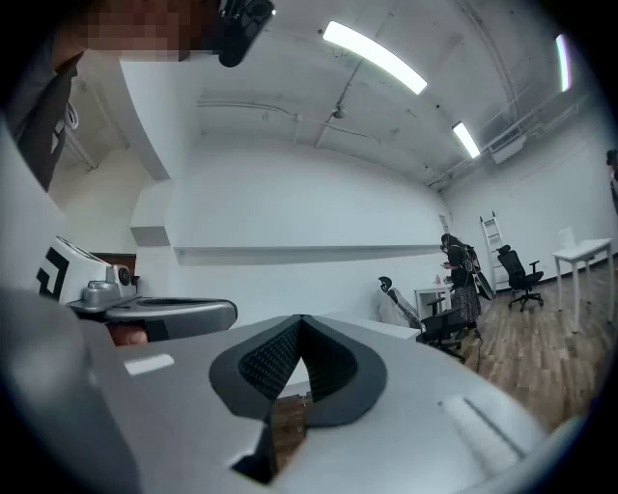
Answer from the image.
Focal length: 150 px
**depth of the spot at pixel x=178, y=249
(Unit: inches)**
43.7

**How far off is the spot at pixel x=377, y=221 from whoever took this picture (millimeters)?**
1923

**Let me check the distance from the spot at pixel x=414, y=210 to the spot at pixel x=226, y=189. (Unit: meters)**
3.060

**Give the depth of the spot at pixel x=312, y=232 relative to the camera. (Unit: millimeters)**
1547

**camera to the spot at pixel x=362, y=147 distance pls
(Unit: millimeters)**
2057

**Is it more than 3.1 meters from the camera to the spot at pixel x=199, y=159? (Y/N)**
N

